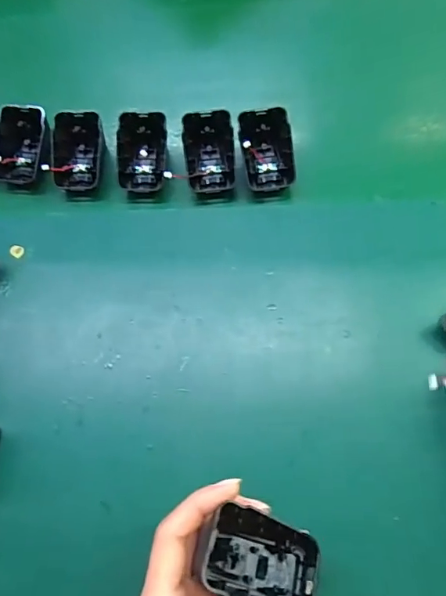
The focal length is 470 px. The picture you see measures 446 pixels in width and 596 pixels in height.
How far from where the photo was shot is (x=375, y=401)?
33.0 cm

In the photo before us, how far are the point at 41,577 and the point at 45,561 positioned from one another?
0.42 inches

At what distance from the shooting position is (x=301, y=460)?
319mm

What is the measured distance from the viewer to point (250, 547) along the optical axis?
27.4 centimetres

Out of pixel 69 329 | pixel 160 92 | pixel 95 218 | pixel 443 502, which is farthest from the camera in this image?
pixel 160 92

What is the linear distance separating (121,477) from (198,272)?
0.163 meters

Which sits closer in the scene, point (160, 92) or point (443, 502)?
point (443, 502)

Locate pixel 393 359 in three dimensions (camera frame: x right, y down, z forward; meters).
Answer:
(0.122, 0.044, 0.336)

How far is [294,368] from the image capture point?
0.337 meters

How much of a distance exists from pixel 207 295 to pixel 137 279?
60 millimetres

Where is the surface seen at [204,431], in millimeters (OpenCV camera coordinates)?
(-13, 94, 328)

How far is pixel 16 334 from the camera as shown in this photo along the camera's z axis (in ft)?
1.195

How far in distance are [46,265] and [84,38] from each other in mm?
595

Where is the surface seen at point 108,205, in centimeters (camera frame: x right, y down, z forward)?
(-10.5, -8.4, 42.5)

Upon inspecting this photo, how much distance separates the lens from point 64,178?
421 mm

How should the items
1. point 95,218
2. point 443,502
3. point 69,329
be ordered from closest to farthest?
point 443,502, point 69,329, point 95,218

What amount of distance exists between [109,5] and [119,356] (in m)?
0.706

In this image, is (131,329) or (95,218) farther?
(95,218)

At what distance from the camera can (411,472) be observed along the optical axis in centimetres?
31.9

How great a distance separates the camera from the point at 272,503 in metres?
0.308

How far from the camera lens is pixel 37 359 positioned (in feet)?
1.165

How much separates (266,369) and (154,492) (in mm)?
114

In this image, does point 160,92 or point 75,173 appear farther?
point 160,92
